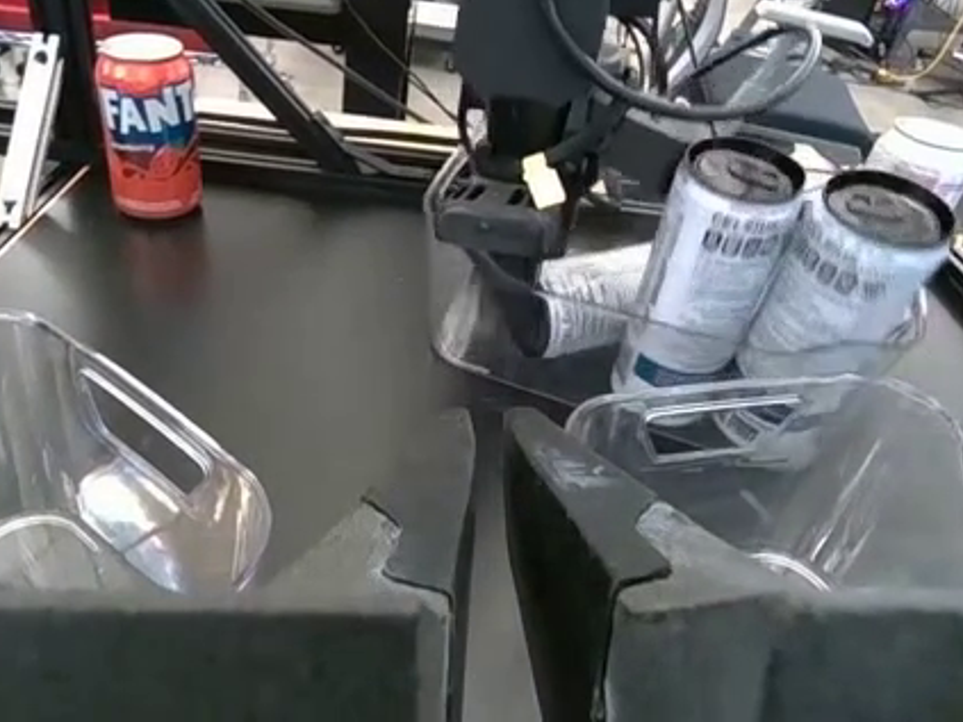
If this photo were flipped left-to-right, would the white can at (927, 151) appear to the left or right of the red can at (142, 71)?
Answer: left
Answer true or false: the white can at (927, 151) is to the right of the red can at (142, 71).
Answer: true
